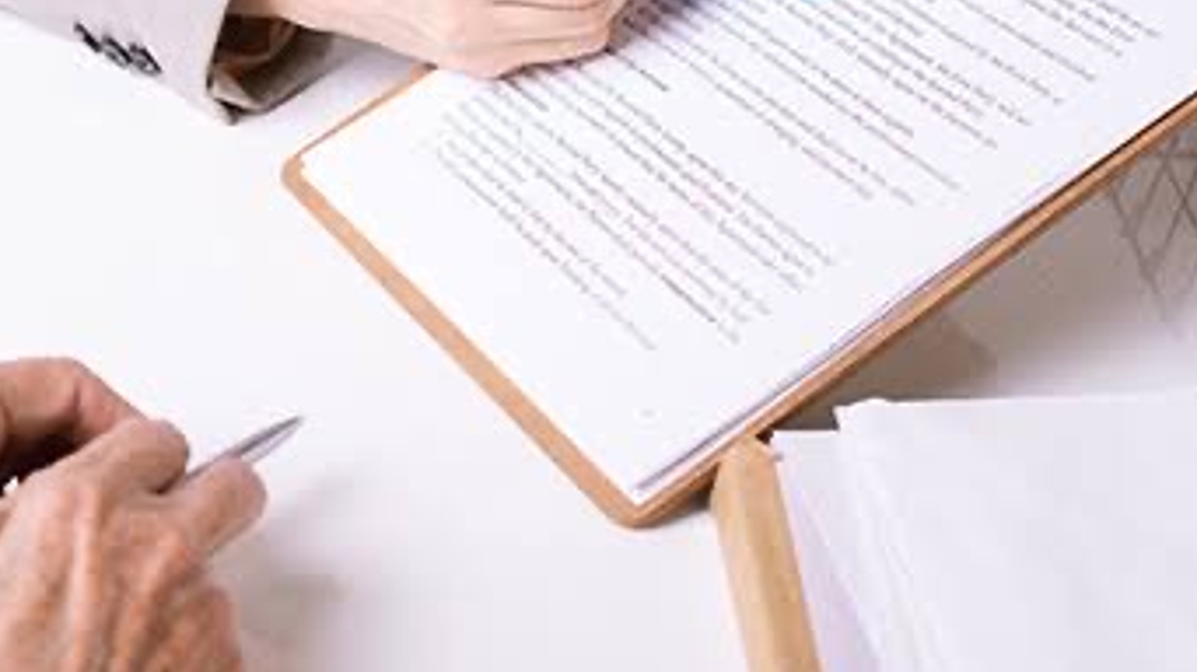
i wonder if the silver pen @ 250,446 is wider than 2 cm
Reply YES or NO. NO
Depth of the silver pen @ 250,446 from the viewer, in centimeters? The camera is separated from the silver pen @ 250,446 by 98.7 cm.
